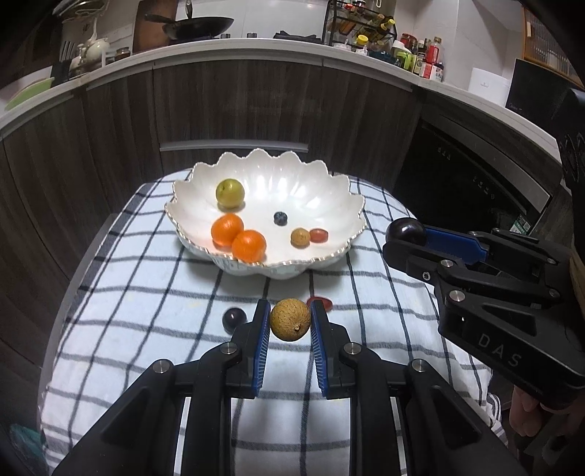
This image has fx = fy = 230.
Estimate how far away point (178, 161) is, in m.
0.761
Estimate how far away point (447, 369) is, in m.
0.194
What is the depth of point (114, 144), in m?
0.639
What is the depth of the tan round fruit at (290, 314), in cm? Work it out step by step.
Real size ≈ 2.2 cm
Edge pixels: (290, 298), (290, 342)
Size in pixels = 342 − 298 = 44 px
Depth = focal length × real size ÷ size in pixels = 230 × 2.2 ÷ 44 = 11.5 cm
